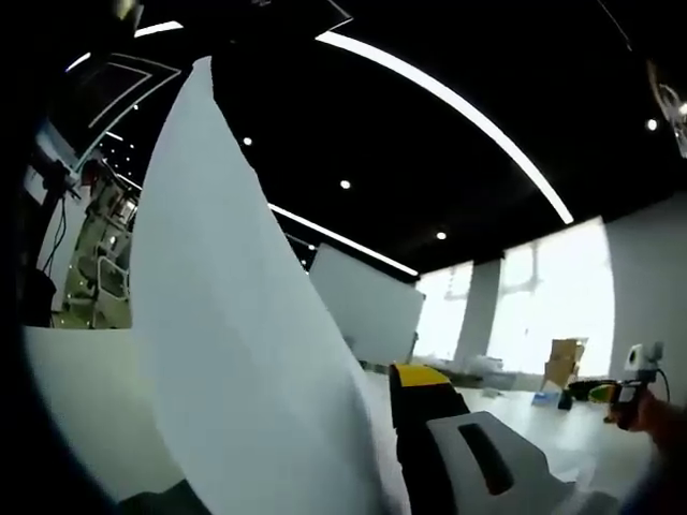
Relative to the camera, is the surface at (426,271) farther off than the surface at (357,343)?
Yes.
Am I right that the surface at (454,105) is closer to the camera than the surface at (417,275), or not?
Yes.
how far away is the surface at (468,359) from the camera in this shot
Maybe 7.7 feet.
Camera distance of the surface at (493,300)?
Somewhere near 9.3 feet.
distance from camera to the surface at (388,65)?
I'd estimate 3.9 feet.
